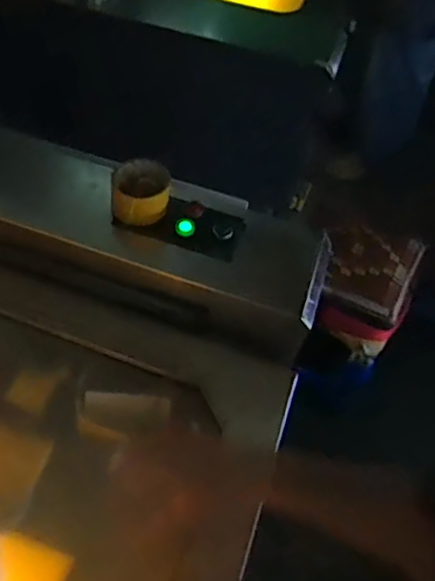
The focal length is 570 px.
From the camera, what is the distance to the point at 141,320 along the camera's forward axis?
0.839 meters

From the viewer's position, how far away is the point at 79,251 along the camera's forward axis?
79.0 cm

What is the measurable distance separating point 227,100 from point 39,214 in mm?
681

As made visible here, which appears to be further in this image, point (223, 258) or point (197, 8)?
point (197, 8)

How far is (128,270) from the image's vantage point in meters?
0.780

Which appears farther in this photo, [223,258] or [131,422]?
[131,422]

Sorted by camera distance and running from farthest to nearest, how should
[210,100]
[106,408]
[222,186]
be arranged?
[222,186], [210,100], [106,408]

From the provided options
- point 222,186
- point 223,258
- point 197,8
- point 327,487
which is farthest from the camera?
point 197,8

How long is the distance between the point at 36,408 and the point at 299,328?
0.470m

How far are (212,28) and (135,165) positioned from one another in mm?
1093

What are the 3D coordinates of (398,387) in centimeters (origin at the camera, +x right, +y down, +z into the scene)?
(53.6, 28.9, 181.3)

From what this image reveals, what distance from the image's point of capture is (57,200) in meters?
1.645

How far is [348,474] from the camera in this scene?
0.536 m

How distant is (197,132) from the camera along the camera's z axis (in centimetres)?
144.2

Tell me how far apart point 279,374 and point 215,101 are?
80.6 cm

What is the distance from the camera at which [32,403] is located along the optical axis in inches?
37.12

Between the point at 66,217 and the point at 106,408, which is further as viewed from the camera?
the point at 66,217

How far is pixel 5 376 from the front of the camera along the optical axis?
0.934m

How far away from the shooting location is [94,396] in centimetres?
88.1

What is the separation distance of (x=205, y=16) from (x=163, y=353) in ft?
4.052

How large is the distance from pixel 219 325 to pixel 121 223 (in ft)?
0.650

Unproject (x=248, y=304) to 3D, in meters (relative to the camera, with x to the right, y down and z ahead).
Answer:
(0.039, 0.018, 0.767)

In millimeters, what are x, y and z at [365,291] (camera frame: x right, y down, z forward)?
(337, 0, 1376)
